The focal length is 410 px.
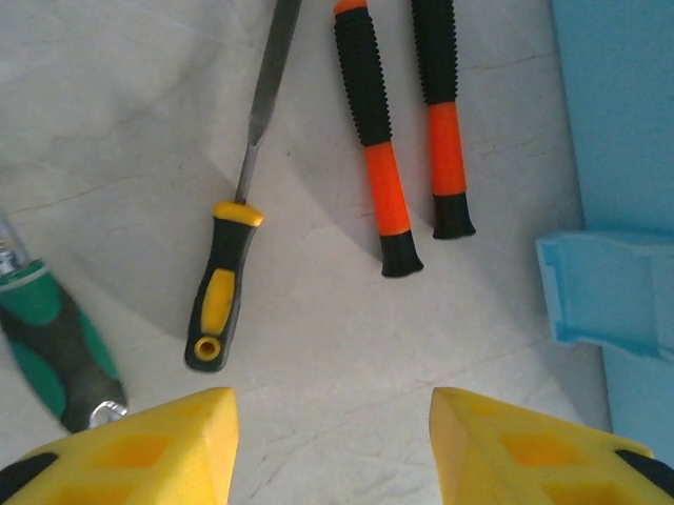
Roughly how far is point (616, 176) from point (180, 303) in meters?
0.163

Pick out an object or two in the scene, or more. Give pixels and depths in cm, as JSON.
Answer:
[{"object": "table", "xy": [316, 347], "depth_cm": 16.5}, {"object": "yellow-handled file", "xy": [219, 300], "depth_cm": 13.9}]

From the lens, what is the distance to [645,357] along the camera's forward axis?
14.6 centimetres

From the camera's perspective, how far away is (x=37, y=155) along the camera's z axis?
0.430 feet

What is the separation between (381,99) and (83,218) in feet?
0.354

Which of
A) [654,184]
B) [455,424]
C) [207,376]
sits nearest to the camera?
[455,424]

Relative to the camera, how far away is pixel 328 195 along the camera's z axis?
152mm

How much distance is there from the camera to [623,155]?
139mm

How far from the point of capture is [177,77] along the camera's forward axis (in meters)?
0.134

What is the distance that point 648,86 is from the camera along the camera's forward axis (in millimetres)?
122

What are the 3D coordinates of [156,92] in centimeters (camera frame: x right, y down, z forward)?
(-5.7, -5.3, 13.4)

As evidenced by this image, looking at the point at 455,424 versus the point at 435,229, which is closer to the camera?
the point at 455,424

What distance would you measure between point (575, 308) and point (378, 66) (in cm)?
12.2

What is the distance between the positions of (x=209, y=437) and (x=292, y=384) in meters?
0.096

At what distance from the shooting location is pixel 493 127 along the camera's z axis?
0.522 ft

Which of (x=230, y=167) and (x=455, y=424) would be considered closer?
(x=455, y=424)

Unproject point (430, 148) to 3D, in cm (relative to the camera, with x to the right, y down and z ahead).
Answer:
(3.6, -3.8, 15.1)

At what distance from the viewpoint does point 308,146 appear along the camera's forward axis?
147 mm
